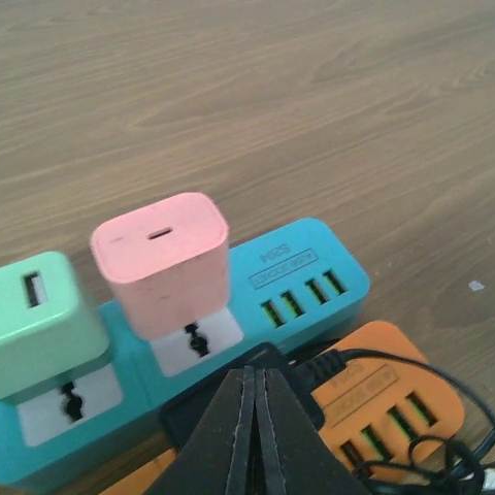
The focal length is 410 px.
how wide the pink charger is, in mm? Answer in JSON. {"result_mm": 39}
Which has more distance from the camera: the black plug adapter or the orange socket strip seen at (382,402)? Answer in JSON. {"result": "orange socket strip"}
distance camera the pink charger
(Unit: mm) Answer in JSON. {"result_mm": 127}
